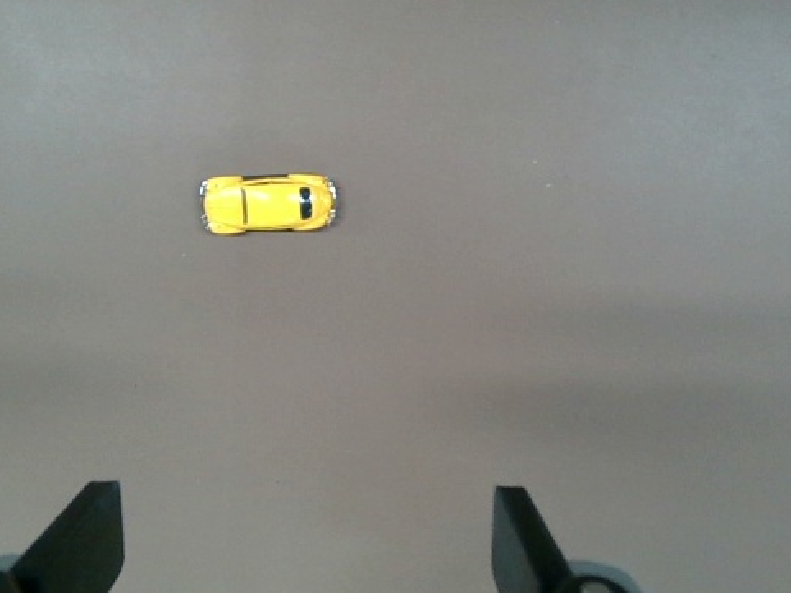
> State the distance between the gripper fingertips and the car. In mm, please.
The fingertips are 367 millimetres from the car.
